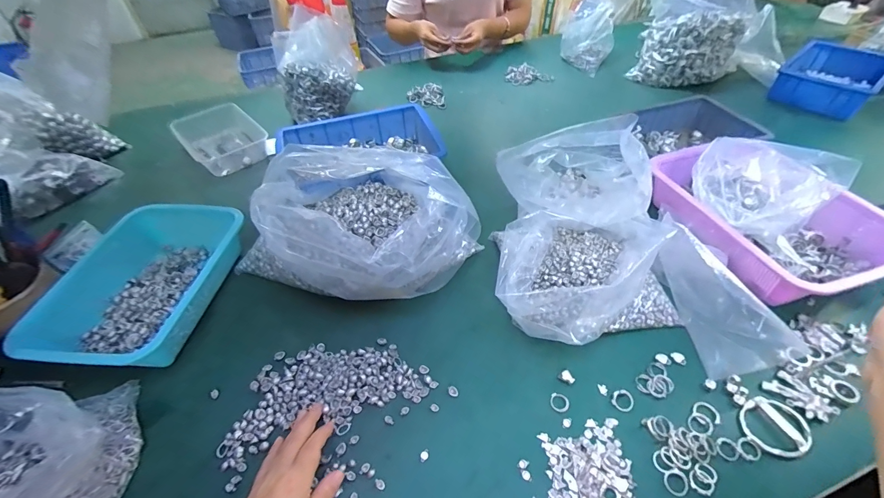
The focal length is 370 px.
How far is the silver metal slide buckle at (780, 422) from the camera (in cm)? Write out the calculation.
Opposite edges: (739, 410), (811, 446)
Real span ≈ 8.8 cm
Apparent span = √((811 - 739)² + (446 - 410)²) = 80 px
Depth = focal length · real span / apparent span = 370 · 8.8 / 80 = 40.7 cm
